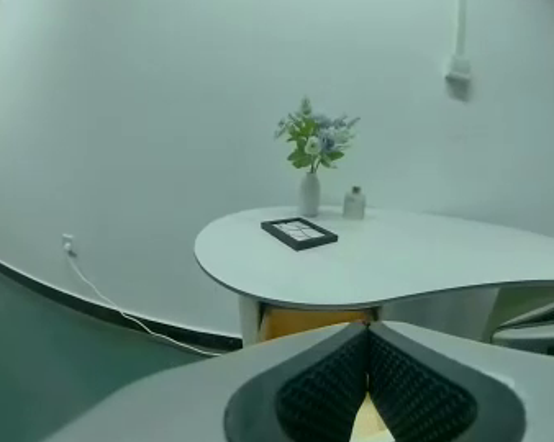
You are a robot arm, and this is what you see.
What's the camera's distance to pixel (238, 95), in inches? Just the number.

34.0

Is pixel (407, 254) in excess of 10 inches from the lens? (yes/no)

yes

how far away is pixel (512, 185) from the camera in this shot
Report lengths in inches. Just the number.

28.0

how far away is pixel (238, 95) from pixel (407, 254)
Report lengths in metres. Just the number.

0.780

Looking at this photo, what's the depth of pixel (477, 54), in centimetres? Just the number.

61.2

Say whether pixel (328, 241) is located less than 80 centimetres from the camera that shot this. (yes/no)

yes

